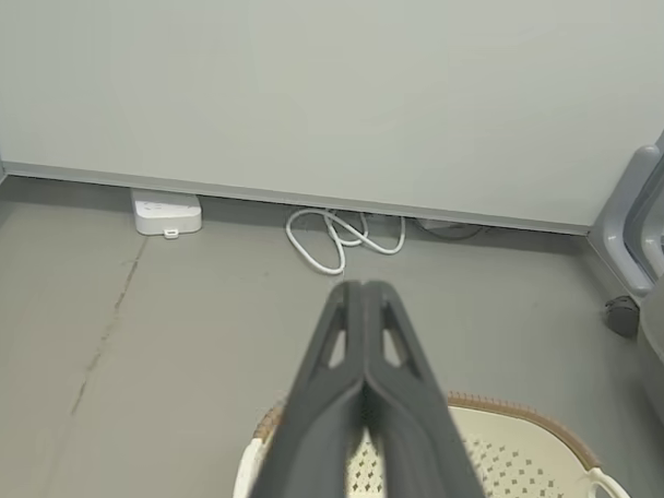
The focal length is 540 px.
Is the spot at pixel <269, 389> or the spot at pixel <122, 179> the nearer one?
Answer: spot at pixel <269, 389>
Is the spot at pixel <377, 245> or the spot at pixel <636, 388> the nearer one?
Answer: spot at pixel <636, 388>
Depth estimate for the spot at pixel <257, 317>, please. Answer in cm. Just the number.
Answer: 71.9
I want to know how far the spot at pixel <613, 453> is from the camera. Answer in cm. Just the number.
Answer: 62.5
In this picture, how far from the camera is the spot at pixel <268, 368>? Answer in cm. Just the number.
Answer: 65.5
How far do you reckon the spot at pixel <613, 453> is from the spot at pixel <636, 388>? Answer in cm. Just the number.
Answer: 13.4
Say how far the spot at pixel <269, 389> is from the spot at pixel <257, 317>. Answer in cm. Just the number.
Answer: 11.7
